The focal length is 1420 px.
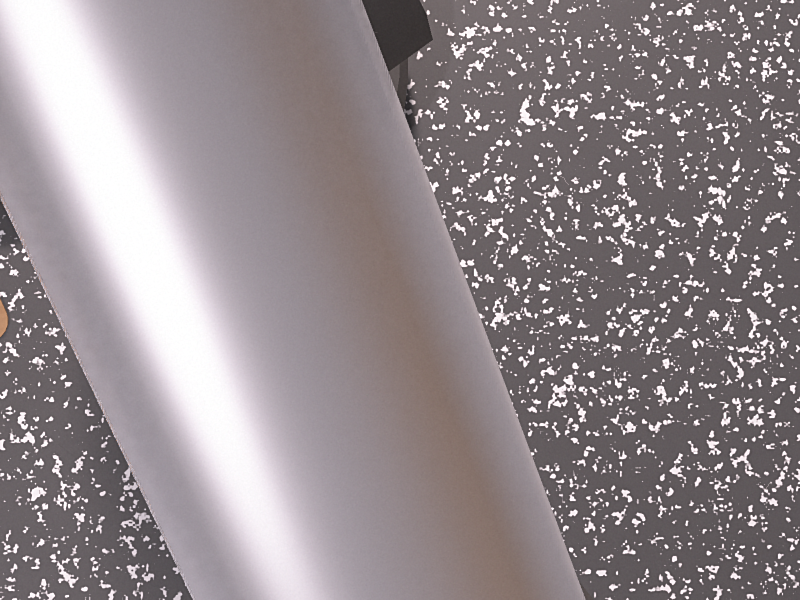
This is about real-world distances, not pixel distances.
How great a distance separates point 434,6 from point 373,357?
448 millimetres

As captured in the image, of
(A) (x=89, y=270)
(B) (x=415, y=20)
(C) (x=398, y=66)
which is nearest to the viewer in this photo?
(A) (x=89, y=270)

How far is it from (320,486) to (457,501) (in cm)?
3.0

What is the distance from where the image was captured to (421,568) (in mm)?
286

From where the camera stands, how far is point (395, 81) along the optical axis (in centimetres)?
65.7

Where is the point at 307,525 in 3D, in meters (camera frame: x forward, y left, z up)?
(0.279, 0.018, -0.044)

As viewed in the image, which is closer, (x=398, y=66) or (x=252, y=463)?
(x=252, y=463)

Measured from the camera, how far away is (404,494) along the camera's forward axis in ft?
0.925

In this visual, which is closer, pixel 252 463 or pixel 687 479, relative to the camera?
pixel 252 463

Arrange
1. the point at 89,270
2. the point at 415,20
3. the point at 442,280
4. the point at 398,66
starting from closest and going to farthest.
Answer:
the point at 89,270 → the point at 442,280 → the point at 415,20 → the point at 398,66

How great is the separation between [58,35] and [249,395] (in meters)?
0.075

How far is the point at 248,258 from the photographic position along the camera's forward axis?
0.263 metres

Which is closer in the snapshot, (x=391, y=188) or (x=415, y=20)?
(x=391, y=188)

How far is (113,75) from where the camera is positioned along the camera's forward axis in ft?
0.819

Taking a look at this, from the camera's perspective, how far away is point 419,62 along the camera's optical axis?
69.3 centimetres

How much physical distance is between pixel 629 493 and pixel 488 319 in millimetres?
108

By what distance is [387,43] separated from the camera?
0.543 m

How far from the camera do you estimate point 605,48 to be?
0.694 m

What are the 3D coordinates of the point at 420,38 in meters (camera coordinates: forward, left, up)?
(0.557, -0.008, 0.103)

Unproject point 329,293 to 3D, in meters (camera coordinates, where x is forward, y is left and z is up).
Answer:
(0.269, 0.013, 0.001)

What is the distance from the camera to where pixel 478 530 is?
293mm

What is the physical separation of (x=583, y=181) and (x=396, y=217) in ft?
1.389
